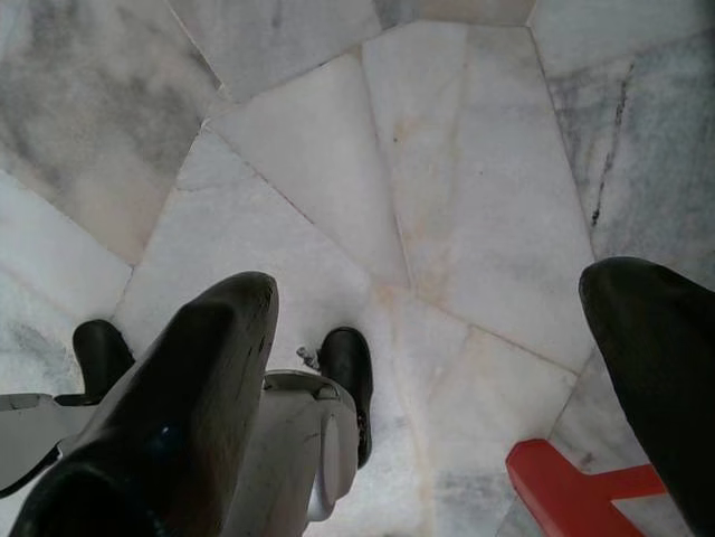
The camera is separated from the point at (134, 233) by 65.5 centimetres.
Comparing how far the point at (323, 278) and the point at (345, 468) are from the camera, the farther is the point at (323, 278).
The distance from the camera to the point at (285, 159) is 64.5 centimetres.
In camera coordinates, the point at (495, 302) has a depth of 64.1 centimetres.
